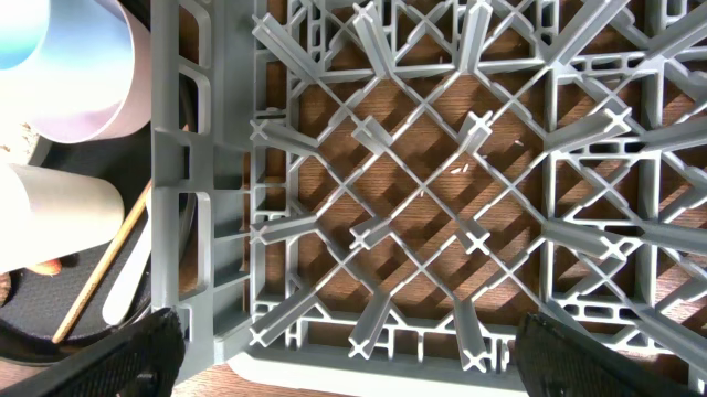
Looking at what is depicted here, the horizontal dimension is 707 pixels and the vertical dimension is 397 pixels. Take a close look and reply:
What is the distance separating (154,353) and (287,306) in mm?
140

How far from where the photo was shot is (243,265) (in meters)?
0.278

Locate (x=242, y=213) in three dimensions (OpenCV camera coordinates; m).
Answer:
(-0.082, 0.012, 0.271)

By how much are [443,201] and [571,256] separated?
0.088 meters

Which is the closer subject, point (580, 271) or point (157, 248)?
point (157, 248)

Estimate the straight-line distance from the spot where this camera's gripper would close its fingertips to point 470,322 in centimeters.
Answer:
12.3

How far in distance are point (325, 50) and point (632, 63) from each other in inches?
7.48

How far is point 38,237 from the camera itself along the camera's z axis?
0.764 feet

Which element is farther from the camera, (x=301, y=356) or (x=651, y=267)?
(x=301, y=356)

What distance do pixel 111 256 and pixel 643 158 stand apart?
0.397 meters

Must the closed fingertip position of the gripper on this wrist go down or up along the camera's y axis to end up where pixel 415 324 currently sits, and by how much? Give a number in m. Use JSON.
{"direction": "down", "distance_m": 0.051}

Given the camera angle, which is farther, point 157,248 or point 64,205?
point 64,205

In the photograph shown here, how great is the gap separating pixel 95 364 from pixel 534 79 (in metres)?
0.241

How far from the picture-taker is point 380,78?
0.243 meters

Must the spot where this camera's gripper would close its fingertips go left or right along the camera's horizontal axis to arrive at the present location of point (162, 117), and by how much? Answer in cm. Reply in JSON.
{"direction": "left", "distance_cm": 9.7}

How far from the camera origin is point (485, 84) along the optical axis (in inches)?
8.90

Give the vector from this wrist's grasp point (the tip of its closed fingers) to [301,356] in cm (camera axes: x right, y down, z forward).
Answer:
(-3.4, 7.7, 15.7)

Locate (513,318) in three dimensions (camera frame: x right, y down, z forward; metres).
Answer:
(0.109, 0.081, 0.240)

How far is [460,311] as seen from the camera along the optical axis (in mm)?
215

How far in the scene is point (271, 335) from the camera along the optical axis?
0.189m

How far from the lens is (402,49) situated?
23.6cm

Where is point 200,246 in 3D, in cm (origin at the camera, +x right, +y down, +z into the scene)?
(-9.6, 3.1, 23.0)

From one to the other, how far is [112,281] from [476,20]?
1.129 feet

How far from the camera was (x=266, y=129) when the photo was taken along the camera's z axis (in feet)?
0.587

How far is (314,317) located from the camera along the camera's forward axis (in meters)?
0.254

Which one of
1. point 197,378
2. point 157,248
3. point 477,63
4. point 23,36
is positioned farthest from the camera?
point 197,378

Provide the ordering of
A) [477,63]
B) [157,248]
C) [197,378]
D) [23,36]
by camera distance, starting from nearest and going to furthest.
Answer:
1. [157,248]
2. [477,63]
3. [23,36]
4. [197,378]
